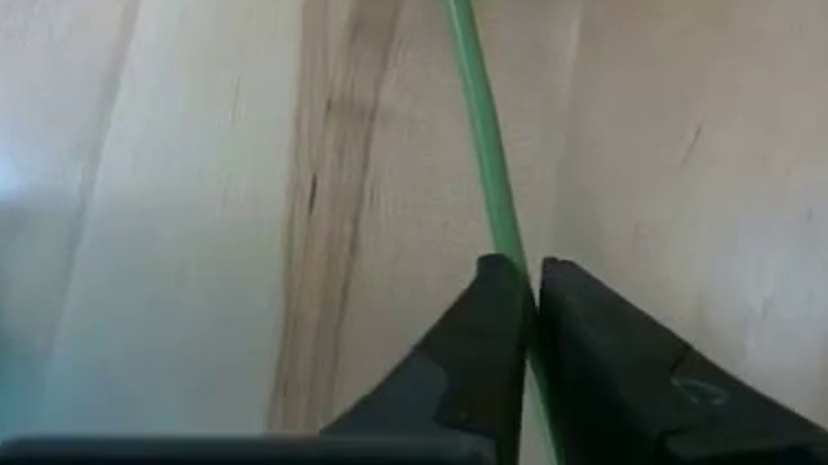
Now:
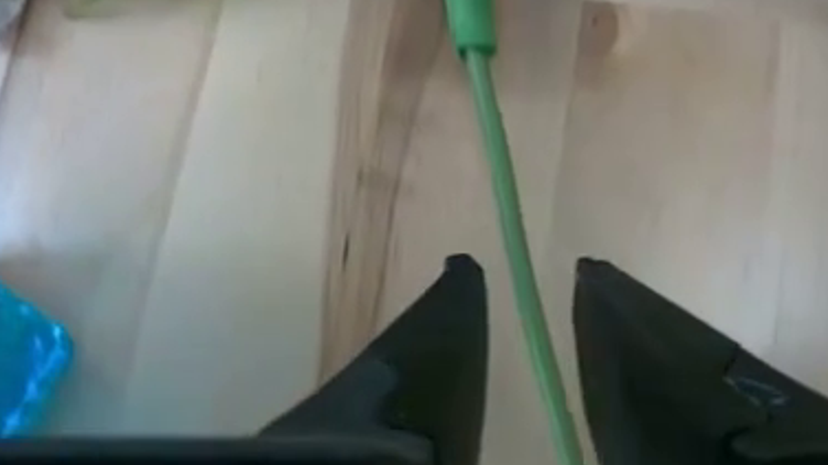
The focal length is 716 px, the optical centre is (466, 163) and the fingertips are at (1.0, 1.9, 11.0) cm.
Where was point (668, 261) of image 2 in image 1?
[707, 196]
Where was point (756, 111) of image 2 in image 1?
[813, 53]
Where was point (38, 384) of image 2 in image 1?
out of view
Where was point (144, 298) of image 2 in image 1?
[72, 256]
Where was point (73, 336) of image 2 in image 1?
out of view
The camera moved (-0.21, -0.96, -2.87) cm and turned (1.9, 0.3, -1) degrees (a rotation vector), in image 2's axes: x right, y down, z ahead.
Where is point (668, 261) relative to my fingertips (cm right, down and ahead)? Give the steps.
Match in image 1: (707, 196)
Lens distortion: small
Corrected for the turn = (707, 196) rotated by (-1.9, -0.3, 1) degrees = (703, 224)
Disparity in y = 224 − 261 = -37 px
Pixels from centre = 224 − 163 = 61 px
Depth = (focal length × move down − pixels from centre × move ahead) / disparity = (716 × (-0.96) − 61 × (-2.87)) / (-37) = (-687.36 − (-175.07)) / (-37) = -512.29 / (-37) = 13.8 cm
Right of the camera = (x − centre x) × depth / focal length = (668 − 466) × 13.8 / 716 = 3.9 cm
Down from the camera = (y − centre y) × depth / focal length = (261 − 163) × 13.8 / 716 = 1.9 cm
From the fingertips = (right, down, depth) − fingertips = (3.9, 1.9, 13.8) − (1.0, 1.9, 11.0) = (2.9, 0.0, 2.8) cm
Would the fingertips close on that exact spot? no
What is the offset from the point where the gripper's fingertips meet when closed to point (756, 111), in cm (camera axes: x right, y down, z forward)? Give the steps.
Match in image 1: (813, 53)
Lens distortion: small
Corrected for the turn = (813, 53) rotated by (-1.9, -0.3, 1) degrees = (809, 83)
Disparity in x = 809 − 756 = 53 px
Pixels from centre = 809 − 466 = 343 px
Depth = (focal length × move right − pixels from centre × move ahead) / disparity = (716 × (-0.21) − 343 × (-2.87)) / 53 = (-150.36 − (-984.41)) / 53 = 834.05 / 53 = 15.7 cm
Right of the camera = (x − centre x) × depth / focal length = (756 − 466) × 15.7 / 716 = 6.4 cm
Down from the camera = (y − centre y) × depth / focal length = (111 − 163) × 15.7 / 716 = -1.1 cm
From the fingertips = (right, down, depth) − fingertips = (6.4, -1.1, 15.7) − (1.0, 1.9, 11.0) = (5.4, -3.0, 4.7) cm
Would the fingertips close on that exact spot? no
